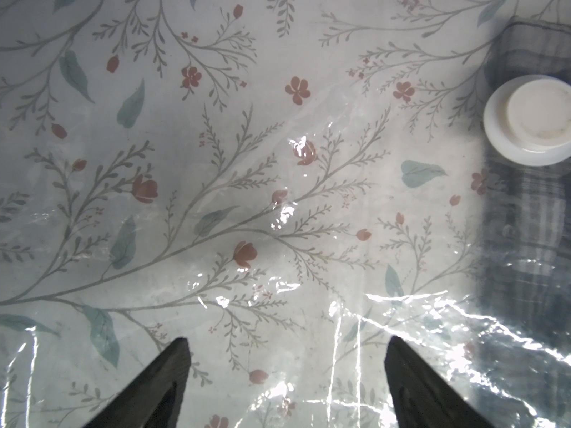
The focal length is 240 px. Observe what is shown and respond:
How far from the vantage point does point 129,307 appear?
0.15m

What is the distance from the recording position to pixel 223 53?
15.8 cm

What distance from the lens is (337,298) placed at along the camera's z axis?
0.16 m

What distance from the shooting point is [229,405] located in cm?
15.4

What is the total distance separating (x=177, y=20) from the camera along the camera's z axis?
0.16 meters

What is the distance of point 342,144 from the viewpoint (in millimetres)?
162

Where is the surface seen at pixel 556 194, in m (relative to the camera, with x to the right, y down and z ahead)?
(0.167, -0.011, 0.146)

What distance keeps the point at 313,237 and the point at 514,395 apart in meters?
0.17

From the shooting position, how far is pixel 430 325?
164mm

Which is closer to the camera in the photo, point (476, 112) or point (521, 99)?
point (521, 99)

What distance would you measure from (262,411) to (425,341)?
11.6 centimetres

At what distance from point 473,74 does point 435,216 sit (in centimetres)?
10.0

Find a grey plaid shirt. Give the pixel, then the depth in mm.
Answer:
(552,229), 153 mm

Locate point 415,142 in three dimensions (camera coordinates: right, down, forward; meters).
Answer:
(0.090, -0.047, 0.165)

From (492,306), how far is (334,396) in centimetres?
12.4

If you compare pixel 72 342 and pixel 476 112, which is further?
pixel 476 112

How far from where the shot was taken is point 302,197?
0.16 m
